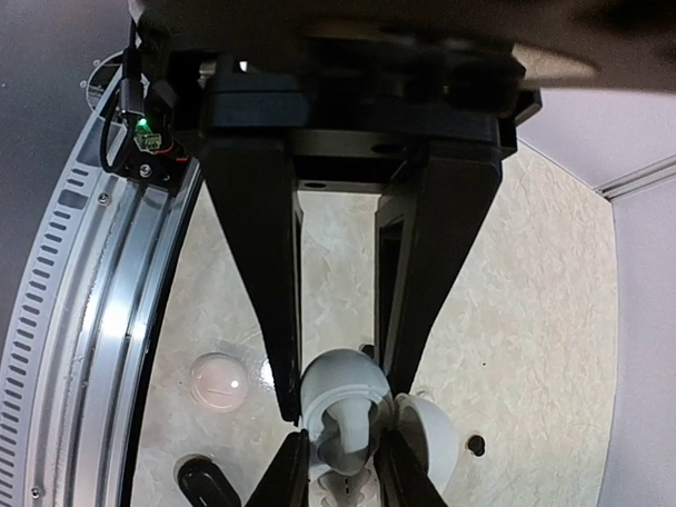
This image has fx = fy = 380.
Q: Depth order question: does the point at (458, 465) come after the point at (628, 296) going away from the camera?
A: no
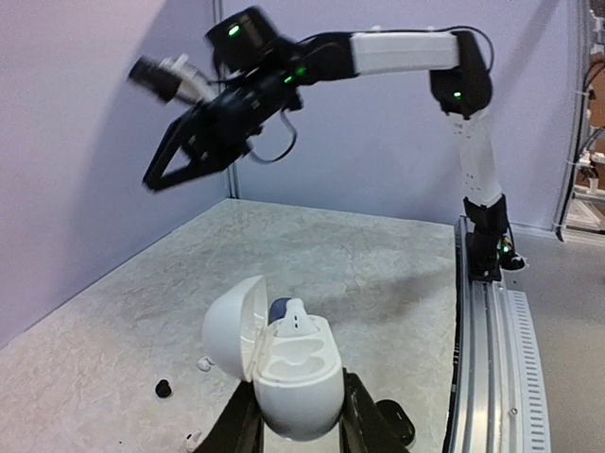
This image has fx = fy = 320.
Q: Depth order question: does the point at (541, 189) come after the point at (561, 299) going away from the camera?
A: yes
